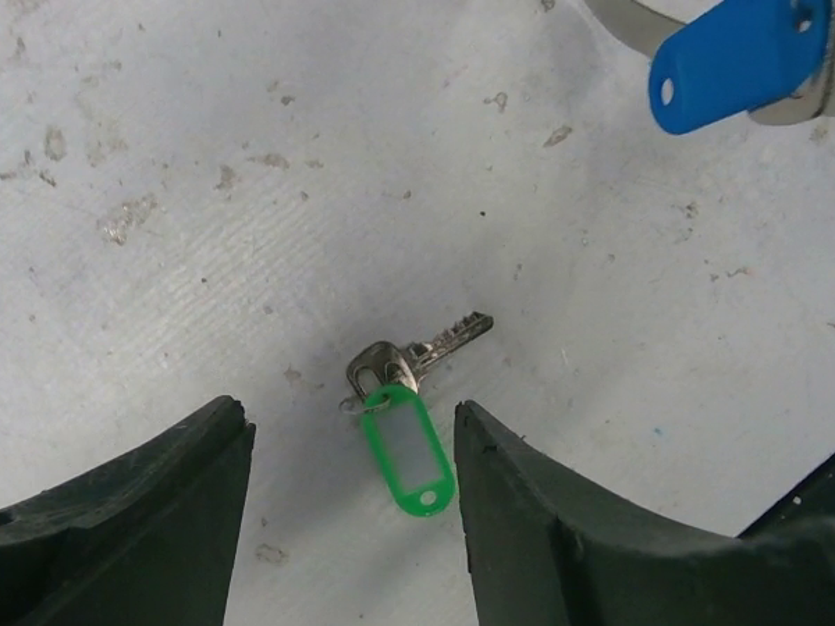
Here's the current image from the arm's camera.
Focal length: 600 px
> When the blue tag is moved to the small silver key at (398,365), does it go right or left in the photo?
left
> Judging by the photo, is the blue tag more to the left or more to the right than the green-tagged key at (398,424)?
right
> Moving the gripper 20 mm ahead, are its fingertips carried past the small silver key at (398,365)?
no
> How does the blue tag compare with the green-tagged key at (398,424) in distance from the camera? Answer farther or closer.
closer
> Relative to the blue tag, is the small silver key at (398,365) up or down in the image?
down
> Image-space vertical direction of the blue tag relative to the green-tagged key at (398,424): up or down?
up
